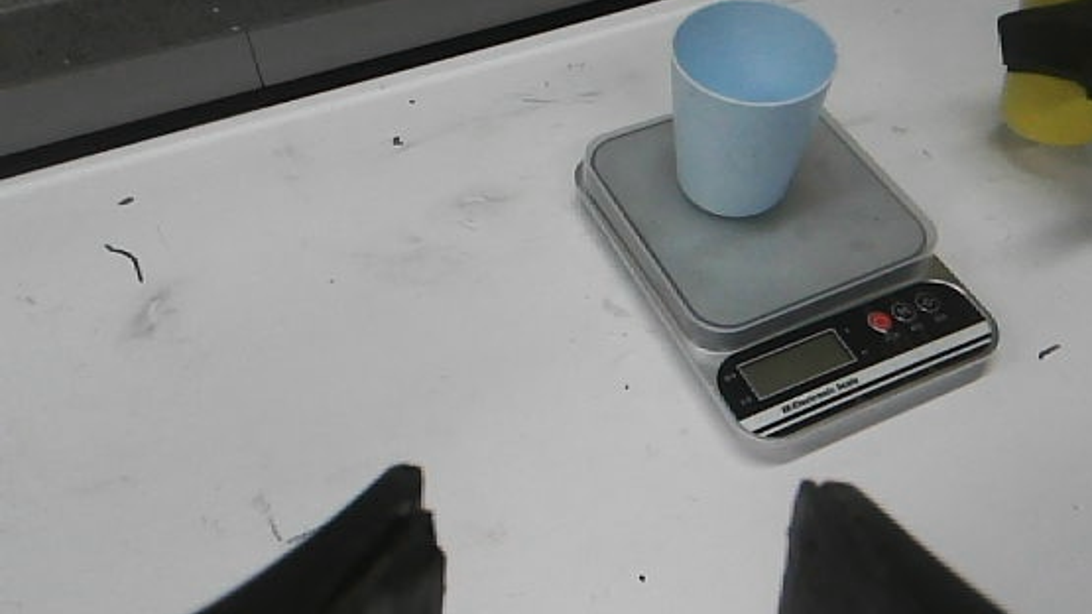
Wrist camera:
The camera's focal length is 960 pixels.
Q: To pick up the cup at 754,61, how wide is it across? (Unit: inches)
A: about 2.6 in
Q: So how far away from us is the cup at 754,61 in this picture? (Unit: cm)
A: about 47.3 cm
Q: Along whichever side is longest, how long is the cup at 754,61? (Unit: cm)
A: about 10.0 cm
